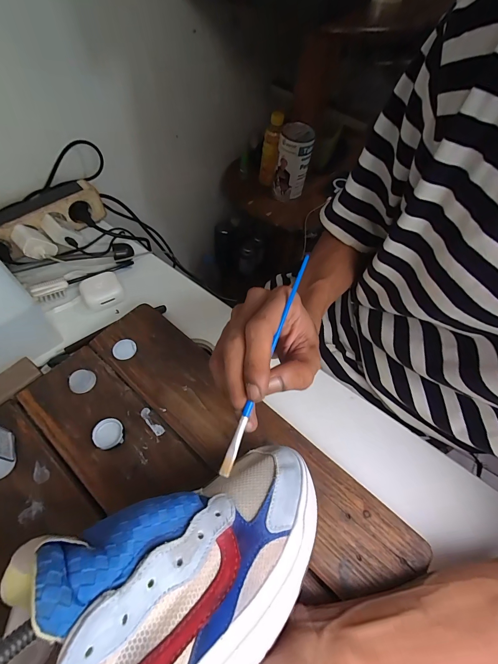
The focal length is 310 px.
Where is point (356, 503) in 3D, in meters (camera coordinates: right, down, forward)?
(0.105, 0.167, 0.304)

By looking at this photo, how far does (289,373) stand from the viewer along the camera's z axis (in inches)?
8.56

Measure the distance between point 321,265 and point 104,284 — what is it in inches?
11.94

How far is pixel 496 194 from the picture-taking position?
0.695 feet

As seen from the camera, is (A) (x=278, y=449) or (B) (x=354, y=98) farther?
(B) (x=354, y=98)

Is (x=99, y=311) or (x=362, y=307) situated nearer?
(x=362, y=307)

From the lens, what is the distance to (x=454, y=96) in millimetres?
218

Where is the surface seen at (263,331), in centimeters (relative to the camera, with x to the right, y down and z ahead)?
(0.9, 0.0, 20.6)

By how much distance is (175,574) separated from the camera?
0.546 ft

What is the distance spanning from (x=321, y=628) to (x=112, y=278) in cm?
44.8

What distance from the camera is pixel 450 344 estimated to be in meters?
0.307

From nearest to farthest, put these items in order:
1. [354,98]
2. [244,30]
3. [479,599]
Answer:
[479,599] → [244,30] → [354,98]

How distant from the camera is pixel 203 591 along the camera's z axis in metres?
0.171

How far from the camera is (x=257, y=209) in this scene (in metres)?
0.857

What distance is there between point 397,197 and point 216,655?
383 millimetres

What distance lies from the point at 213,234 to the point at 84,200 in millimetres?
586

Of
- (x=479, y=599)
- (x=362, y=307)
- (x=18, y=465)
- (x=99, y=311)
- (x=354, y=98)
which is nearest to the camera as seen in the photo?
(x=479, y=599)

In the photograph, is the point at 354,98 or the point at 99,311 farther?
the point at 354,98

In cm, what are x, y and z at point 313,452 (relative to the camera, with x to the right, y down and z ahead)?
(6.8, 12.7, 32.9)

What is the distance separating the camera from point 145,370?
36.4 centimetres

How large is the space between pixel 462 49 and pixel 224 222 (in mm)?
906

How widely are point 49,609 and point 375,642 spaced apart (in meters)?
0.210

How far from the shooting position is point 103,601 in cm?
13.9
